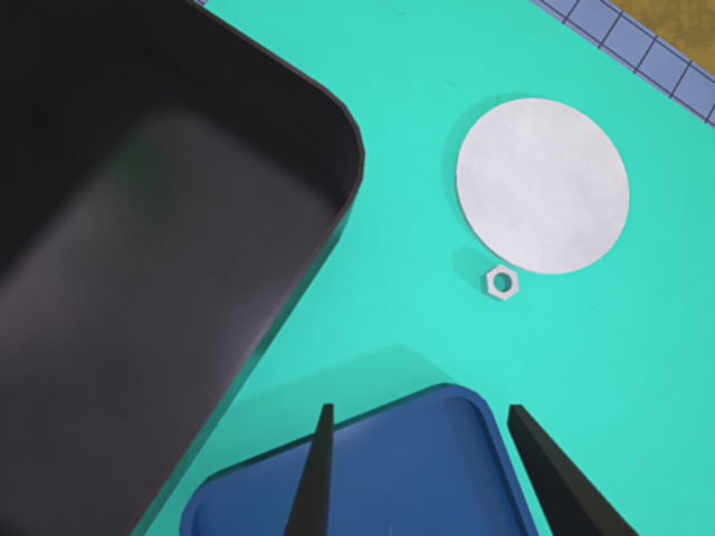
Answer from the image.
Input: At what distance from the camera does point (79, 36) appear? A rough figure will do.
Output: Approx. 19 centimetres.
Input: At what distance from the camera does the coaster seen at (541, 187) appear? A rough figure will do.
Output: Approx. 22 centimetres.
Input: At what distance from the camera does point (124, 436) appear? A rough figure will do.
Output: Approx. 18 centimetres.
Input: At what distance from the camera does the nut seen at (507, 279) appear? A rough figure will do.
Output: Approx. 21 centimetres.
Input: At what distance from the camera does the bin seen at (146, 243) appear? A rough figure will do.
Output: Approx. 20 centimetres.
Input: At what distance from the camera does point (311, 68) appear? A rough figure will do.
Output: Approx. 22 centimetres.
